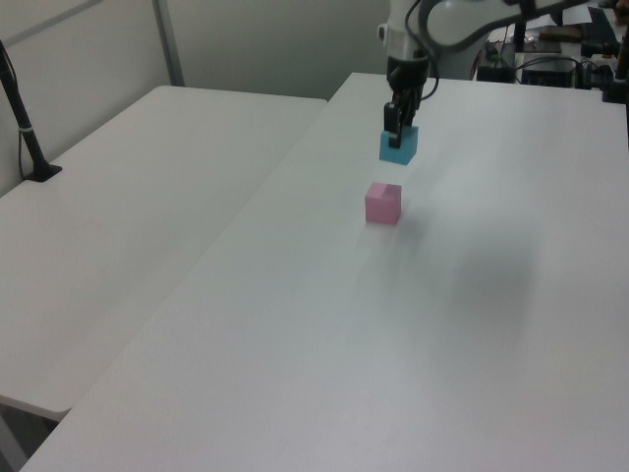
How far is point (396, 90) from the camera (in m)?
1.10
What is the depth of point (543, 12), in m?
0.86
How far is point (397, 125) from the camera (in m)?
1.11
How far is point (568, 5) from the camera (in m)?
0.85
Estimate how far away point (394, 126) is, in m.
1.12
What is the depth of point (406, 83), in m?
1.08
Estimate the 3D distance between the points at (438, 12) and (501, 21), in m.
0.09
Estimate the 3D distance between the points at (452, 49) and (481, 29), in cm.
5.3
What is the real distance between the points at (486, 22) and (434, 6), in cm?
7.9
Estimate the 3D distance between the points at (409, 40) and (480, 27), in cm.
16.1
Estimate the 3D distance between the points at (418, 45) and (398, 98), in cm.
10.5
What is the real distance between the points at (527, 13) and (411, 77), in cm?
25.1
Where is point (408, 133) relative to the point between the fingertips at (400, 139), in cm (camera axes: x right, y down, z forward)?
1.8, -1.4, 1.6
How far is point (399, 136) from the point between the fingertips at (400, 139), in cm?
4.3
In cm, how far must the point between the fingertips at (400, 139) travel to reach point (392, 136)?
4.8
